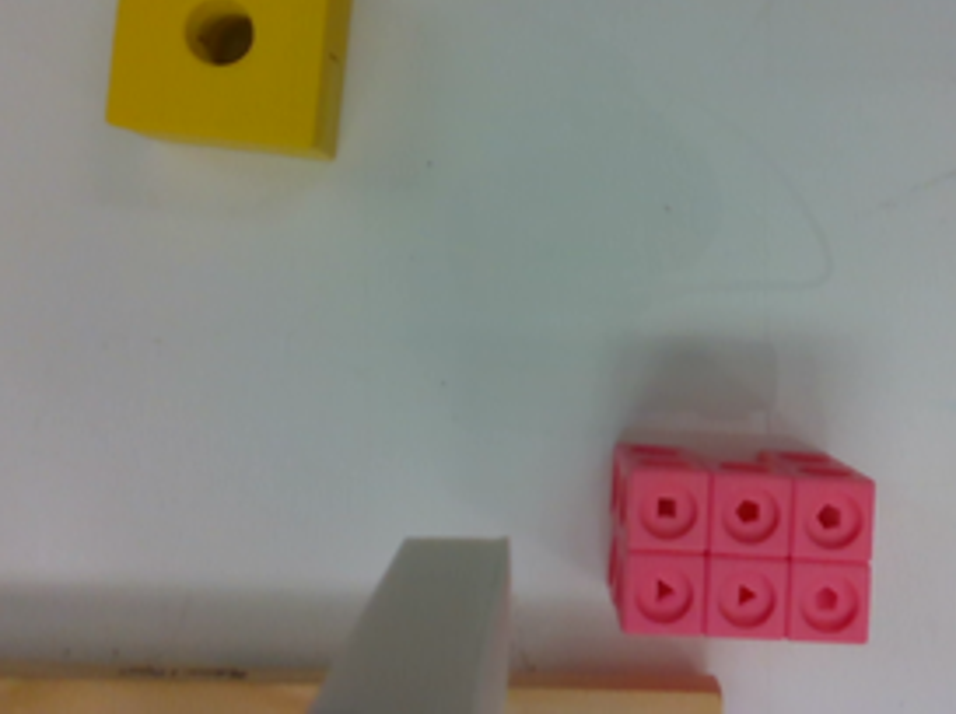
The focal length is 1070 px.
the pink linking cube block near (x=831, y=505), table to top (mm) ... 40
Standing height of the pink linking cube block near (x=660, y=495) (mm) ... 39
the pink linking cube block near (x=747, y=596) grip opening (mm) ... 18
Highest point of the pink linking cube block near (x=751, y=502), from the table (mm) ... 39
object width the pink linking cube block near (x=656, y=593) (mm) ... 20
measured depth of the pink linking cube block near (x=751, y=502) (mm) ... 257
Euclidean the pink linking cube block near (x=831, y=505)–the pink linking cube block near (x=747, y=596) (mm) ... 30
